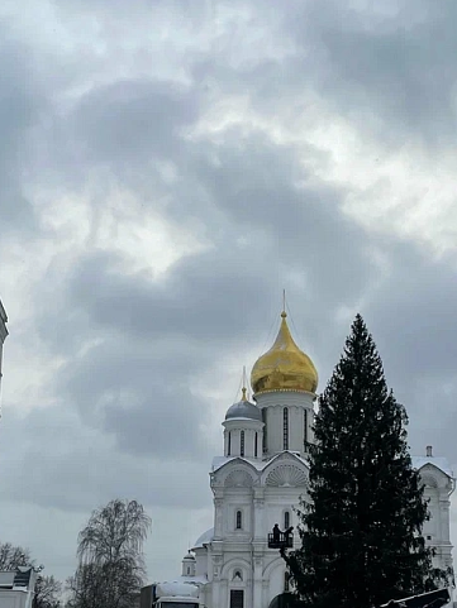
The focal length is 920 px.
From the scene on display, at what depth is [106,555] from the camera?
6312 cm

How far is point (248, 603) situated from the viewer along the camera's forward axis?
7289cm

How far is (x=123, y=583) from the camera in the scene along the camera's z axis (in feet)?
198

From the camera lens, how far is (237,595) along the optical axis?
73.8m

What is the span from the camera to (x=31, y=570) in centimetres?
3985

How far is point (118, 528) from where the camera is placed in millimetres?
64945

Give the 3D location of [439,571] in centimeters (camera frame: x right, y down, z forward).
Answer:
(989, 1251, 4159)

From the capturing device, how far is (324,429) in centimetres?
4384

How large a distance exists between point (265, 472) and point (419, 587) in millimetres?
37828

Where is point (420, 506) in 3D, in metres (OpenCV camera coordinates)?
(8.98, 9.43, 41.91)

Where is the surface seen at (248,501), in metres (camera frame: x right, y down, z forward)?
(1.71, 16.72, 76.48)

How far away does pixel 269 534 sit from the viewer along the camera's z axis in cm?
7503

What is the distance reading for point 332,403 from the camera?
4496 centimetres

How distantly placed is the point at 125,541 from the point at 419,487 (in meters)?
28.2
